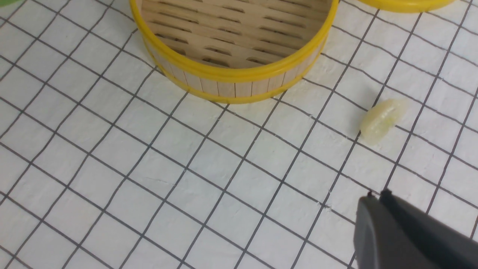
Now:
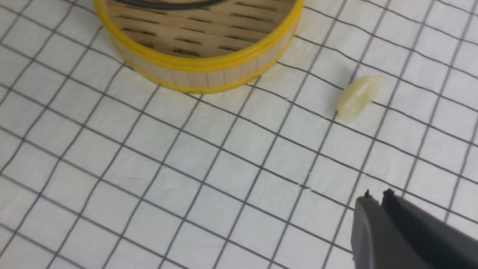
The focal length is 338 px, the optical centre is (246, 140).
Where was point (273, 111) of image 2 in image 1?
[297, 126]
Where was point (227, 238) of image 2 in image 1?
[244, 249]
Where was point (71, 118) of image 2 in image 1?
[102, 117]
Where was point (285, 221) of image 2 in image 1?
[303, 239]
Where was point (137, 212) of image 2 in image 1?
[159, 213]
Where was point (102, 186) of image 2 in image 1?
[127, 185]
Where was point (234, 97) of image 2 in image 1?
[259, 109]
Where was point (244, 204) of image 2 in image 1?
[263, 216]
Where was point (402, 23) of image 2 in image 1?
[430, 50]
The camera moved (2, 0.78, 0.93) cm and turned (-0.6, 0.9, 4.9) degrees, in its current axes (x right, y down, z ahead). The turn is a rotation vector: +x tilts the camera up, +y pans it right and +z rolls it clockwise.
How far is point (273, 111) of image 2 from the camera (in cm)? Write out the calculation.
In image 1: (297, 126)
Lens distortion: small
With the camera's turn undone = (297, 126) rotated by (0.6, -0.9, -4.9) degrees = (290, 118)
Shift in x = 290 − 273 = 17 px
Pixels from centre = 290 − 246 = 44 px
Depth = (focal length × move right − pixels from centre × move ahead) ÷ shift = (338 × 2 − 44 × 0.93) ÷ 17 = (676 − 40.92) ÷ 17 = 635.08 ÷ 17 = 37.4 cm
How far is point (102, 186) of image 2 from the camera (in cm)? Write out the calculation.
In image 1: (127, 185)
Lens distortion: small
With the camera's turn undone = (127, 185) rotated by (0.6, -0.9, -4.9) degrees = (125, 192)
Shift in x = 125 − 102 = 23 px
Pixels from centre = 125 − 246 = -121 px
Depth = (focal length × move right − pixels from centre × move ahead) ÷ shift = (338 × 2 − (-121) × 0.93) ÷ 23 = (676 − (-112.53)) ÷ 23 = 788.53 ÷ 23 = 34.3 cm
